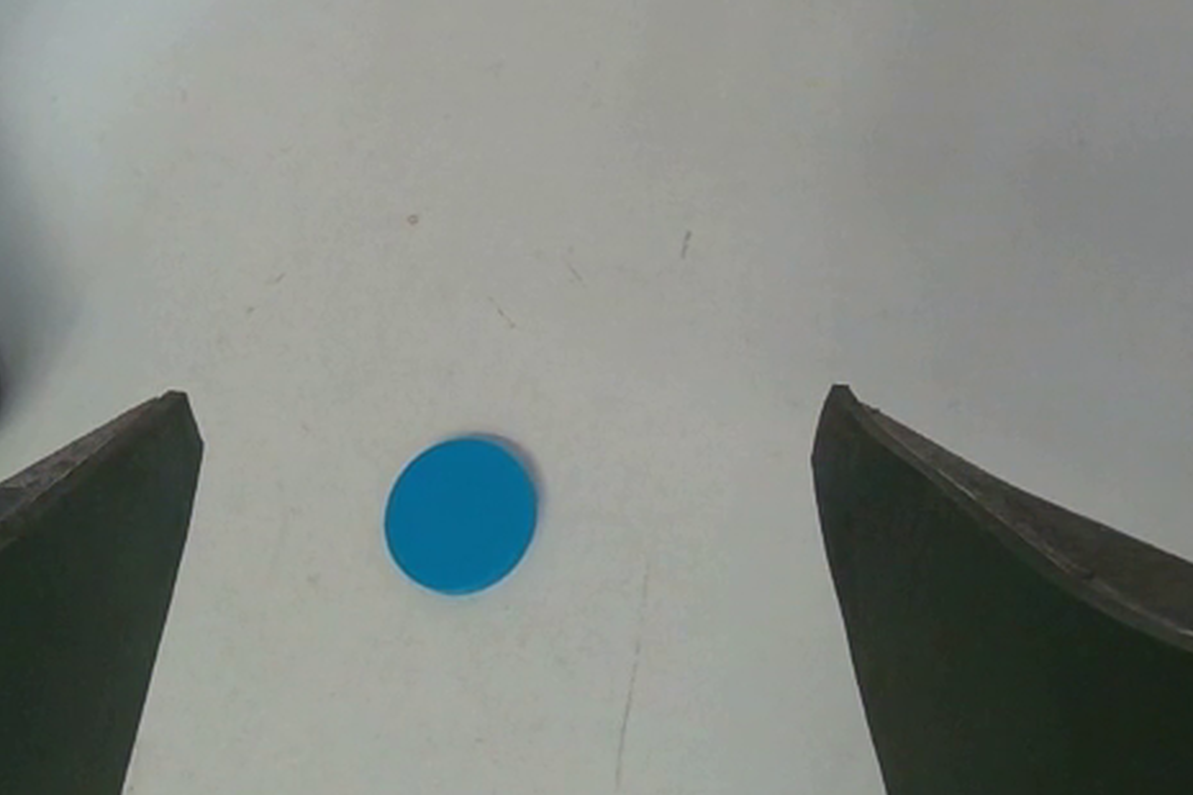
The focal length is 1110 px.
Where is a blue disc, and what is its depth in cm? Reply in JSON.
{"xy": [460, 516], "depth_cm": 35.3}
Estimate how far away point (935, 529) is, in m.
0.108
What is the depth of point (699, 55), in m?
0.411
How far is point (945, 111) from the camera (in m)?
0.368
